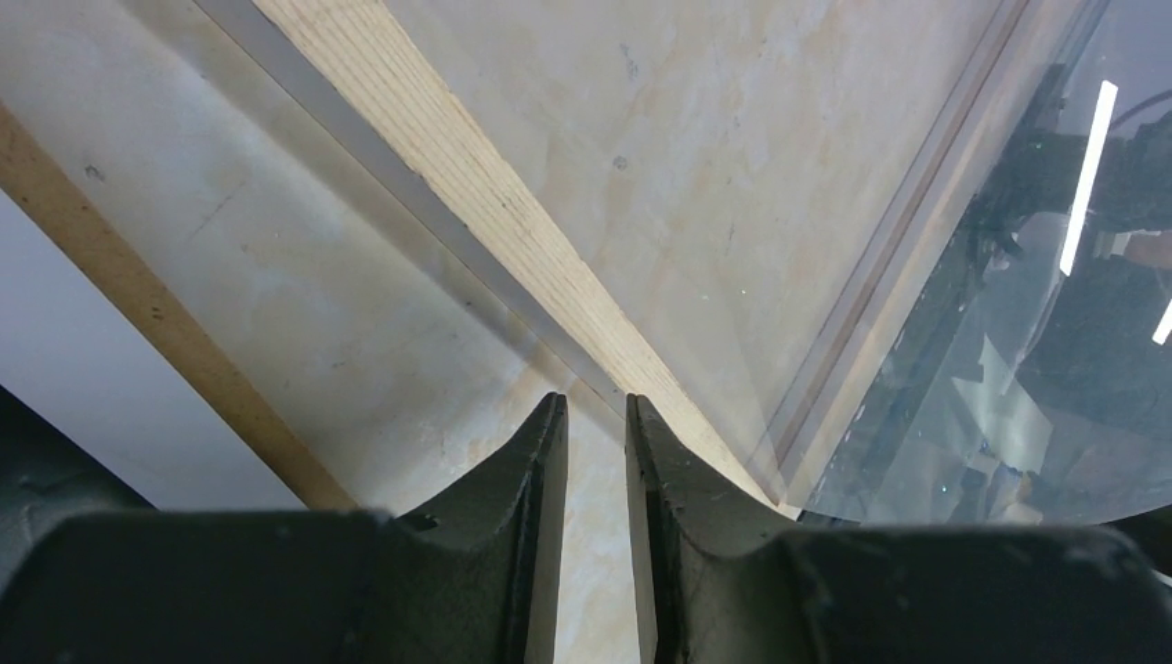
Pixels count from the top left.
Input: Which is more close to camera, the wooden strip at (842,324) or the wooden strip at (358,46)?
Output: The wooden strip at (358,46).
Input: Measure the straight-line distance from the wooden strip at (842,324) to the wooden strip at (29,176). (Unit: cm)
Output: Roughly 31.9 cm.
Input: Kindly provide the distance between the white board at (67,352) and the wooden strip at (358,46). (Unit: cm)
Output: Roughly 6.5 cm.
